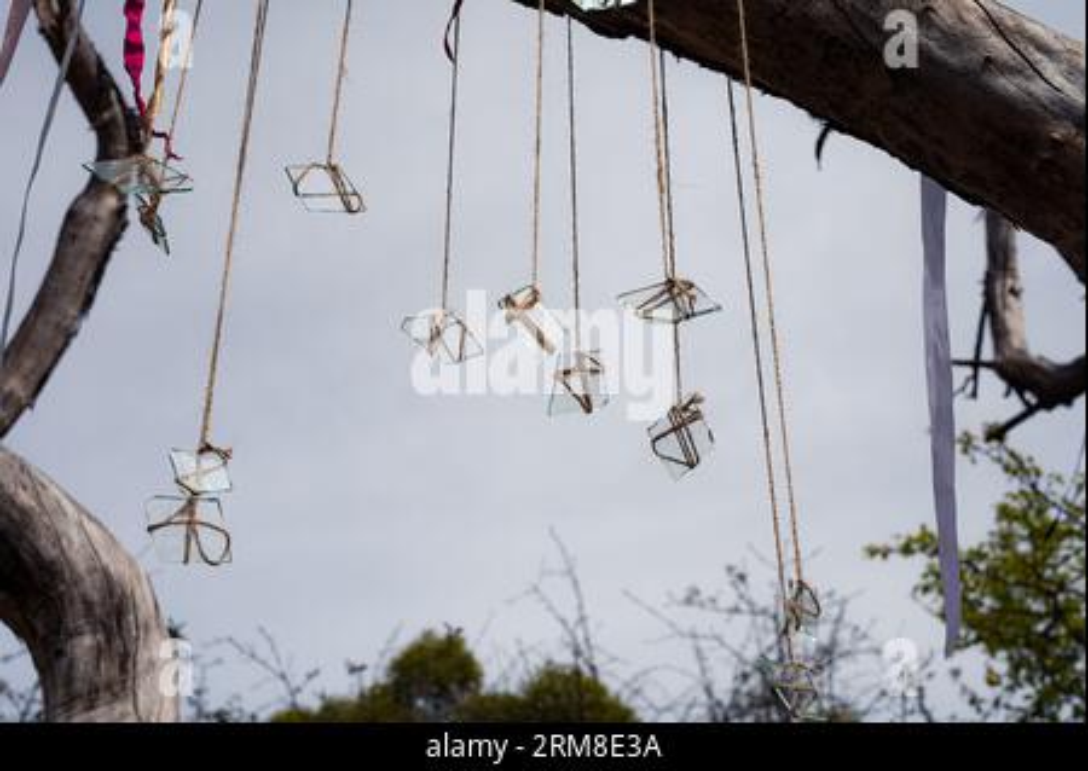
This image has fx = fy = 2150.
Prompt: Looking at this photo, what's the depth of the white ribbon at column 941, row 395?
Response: ~9.3 ft

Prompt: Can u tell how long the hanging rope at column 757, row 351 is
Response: ~2.1 ft

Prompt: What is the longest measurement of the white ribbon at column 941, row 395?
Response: ~2.0 ft

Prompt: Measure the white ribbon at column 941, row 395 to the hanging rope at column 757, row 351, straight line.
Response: ~1.5 ft

